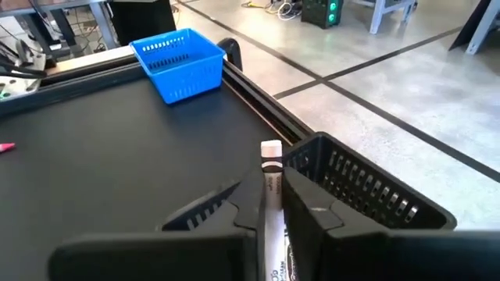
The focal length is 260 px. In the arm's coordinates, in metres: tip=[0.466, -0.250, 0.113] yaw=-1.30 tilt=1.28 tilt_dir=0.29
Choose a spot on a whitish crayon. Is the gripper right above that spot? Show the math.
Whitish crayon: at (272, 168)
Spot straight below the gripper: (274, 184)
Gap right in the image ≈ 0.000 m
Gap up in the image ≈ -0.001 m
Image right, in the arm's axes = (cos(yaw), sin(yaw)) = (cos(-1.30), sin(-1.30)) = (0.267, -0.964)
Image up, in the arm's axes = (-sin(yaw), cos(yaw)) = (0.964, 0.267)
Move = gap right × image right + gap up × image up = 0.000 × (0.267, -0.964) + (-0.001) × (0.964, 0.267) = (-0.001, 0.000) m
Goal = tip + move = (0.466, -0.250) + (-0.001, 0.000) = (0.465, -0.250) m
Length of the move = √((-0.001)² + 0.000²) = 0.001 m
Lined up (within 0.02 m)? 0.001 < 0.02, so yes
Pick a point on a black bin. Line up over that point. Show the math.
Black bin: at (367, 187)
Spot straight below the gripper: (274, 184)
Gap right in the image ≈ 0.076 m
Gap up in the image ≈ 0.061 m
Image right, in the arm's axes = (cos(yaw), sin(yaw)) = (cos(-1.30), sin(-1.30)) = (0.267, -0.964)
Image up, in the arm's axes = (-sin(yaw), cos(yaw)) = (0.964, 0.267)
Move = gap right × image right + gap up × image up = 0.076 × (0.267, -0.964) + 0.061 × (0.964, 0.267) = (0.079, -0.057) m
Goal = tip + move = (0.466, -0.250) + (0.079, -0.057) = (0.545, -0.307) m
Length of the move = √(0.079² + (-0.057)²) = 0.097 m
Lined up to begin with (within 0.02 m)? 0.097 ≥ 0.02, so no
